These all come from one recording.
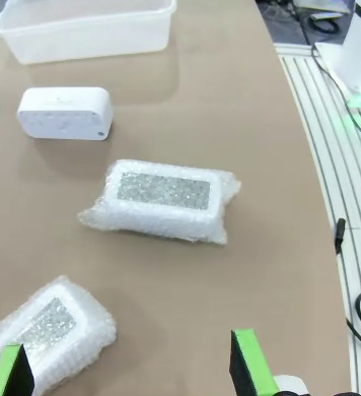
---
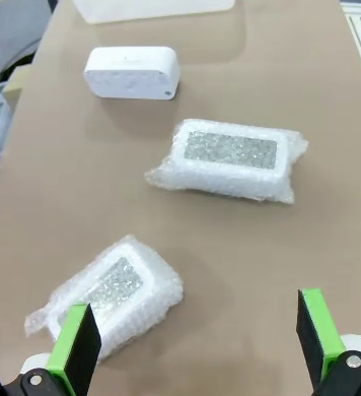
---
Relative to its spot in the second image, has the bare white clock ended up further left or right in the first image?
left
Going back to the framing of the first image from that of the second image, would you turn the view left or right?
right
